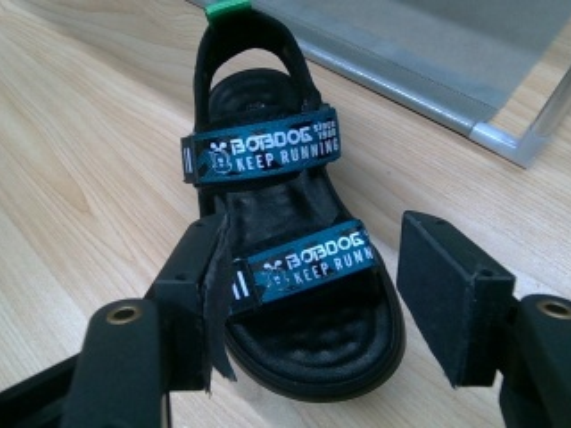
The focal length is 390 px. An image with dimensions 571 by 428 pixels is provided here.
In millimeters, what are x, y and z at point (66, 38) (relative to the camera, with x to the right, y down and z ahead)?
(-186, -149, 327)

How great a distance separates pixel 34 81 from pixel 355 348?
0.319 meters

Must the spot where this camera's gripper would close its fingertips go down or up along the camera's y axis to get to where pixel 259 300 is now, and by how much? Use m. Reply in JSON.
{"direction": "down", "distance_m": 0.026}

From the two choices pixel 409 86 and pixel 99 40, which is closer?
pixel 409 86

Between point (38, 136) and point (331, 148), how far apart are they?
0.789 ft

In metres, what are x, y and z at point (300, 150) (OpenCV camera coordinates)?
(0.005, -0.022, 0.138)

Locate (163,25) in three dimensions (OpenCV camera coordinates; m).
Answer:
(-0.100, -0.154, 0.315)

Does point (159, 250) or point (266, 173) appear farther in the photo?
point (159, 250)

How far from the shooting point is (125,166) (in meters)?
0.255

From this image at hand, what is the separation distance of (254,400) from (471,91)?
217 mm

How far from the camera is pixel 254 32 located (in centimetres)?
18.3

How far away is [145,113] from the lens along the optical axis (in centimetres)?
27.4

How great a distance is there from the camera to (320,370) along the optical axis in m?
0.152

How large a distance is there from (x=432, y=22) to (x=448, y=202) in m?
0.142

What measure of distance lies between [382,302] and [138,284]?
134 millimetres

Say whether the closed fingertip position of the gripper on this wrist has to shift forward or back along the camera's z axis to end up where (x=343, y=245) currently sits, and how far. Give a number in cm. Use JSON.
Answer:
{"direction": "forward", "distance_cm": 3.0}

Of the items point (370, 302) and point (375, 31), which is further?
point (375, 31)

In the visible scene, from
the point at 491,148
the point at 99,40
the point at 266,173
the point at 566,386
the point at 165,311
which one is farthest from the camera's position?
the point at 99,40

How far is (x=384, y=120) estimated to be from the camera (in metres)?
0.241

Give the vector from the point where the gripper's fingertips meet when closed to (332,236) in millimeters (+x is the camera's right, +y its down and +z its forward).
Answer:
(9, 2, 32)

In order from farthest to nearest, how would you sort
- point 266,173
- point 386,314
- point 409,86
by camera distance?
1. point 409,86
2. point 386,314
3. point 266,173

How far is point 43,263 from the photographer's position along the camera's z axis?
232 mm

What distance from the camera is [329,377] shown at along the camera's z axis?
15.0 cm

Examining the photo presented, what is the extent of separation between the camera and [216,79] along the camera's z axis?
278 millimetres

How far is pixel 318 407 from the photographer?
0.176 m

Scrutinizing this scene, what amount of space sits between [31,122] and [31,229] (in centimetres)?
9.4

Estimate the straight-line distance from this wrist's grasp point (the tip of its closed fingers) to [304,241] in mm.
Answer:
33
